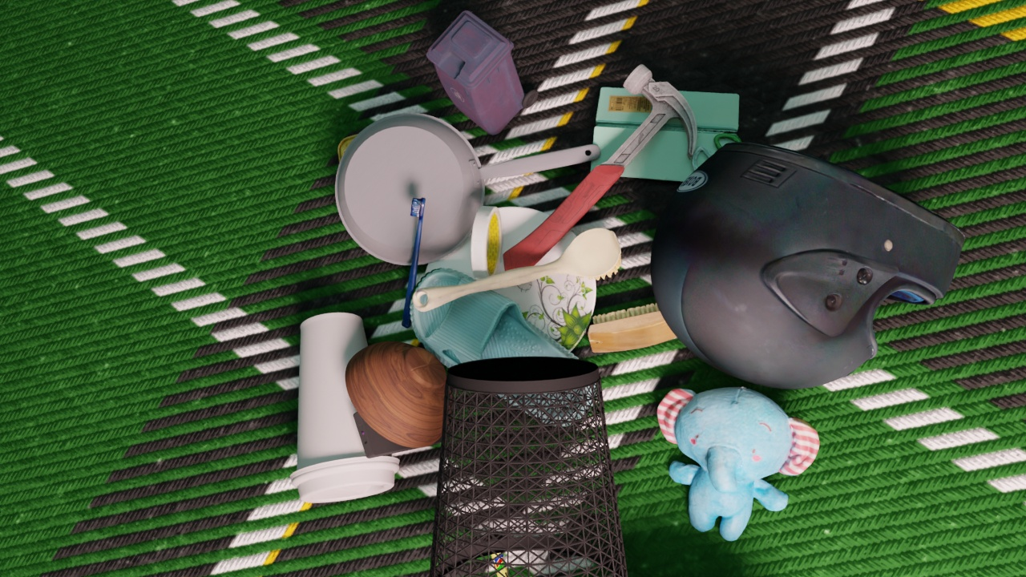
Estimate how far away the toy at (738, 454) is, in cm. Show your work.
Edge pixels: (664, 437), (818, 438)
True size across the line of sight ≈ 17.8 cm
Size in pixels = sqrt((818 - 664)^2 + (438 - 437)^2) = 154 px
Focal length ≈ 740 px
Depth = focal length * true size / size in pixels = 740 * 17.8 / 154 = 85.5 cm
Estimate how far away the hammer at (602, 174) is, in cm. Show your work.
Edge pixels: (648, 67), (506, 270)
True size across the line of sight ≈ 31.5 cm
Size in pixels = sqrt((648 - 506)^2 + (270 - 67)^2) = 248 px
Depth = focal length * true size / size in pixels = 740 * 31.5 / 248 = 94.0 cm
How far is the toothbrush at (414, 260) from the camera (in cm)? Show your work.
Edge pixels: (419, 197), (406, 328)
True size across the line of sight ≈ 16.9 cm
Size in pixels = sqrt((419 - 406)^2 + (328 - 197)^2) = 132 px
Depth = focal length * true size / size in pixels = 740 * 16.9 / 132 = 94.7 cm
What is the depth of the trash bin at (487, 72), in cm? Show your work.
Edge pixels: (442, 32), (521, 111)
True size across the line of sight ≈ 14.7 cm
Size in pixels = sqrt((521 - 442)^2 + (111 - 32)^2) = 112 px
Depth = focal length * true size / size in pixels = 740 * 14.7 / 112 = 97.1 cm
